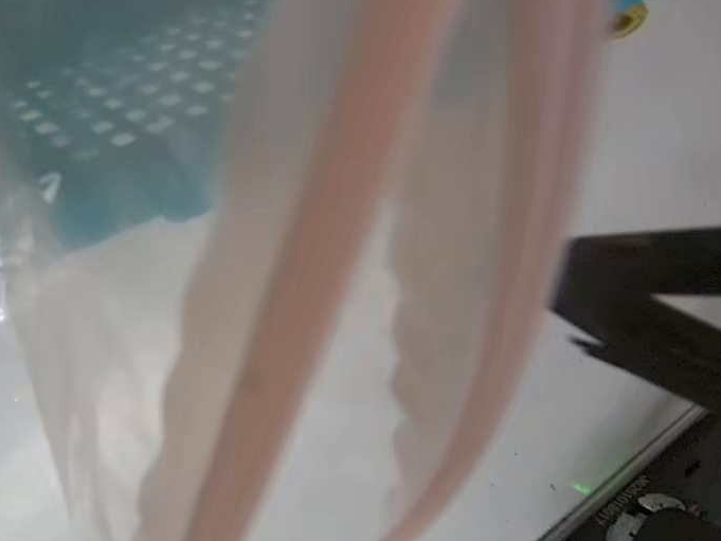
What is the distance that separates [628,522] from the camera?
481mm

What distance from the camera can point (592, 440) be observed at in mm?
471

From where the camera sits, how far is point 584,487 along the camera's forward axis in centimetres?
47.6

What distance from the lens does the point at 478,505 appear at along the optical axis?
0.420 metres

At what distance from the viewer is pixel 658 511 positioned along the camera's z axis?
0.488 meters
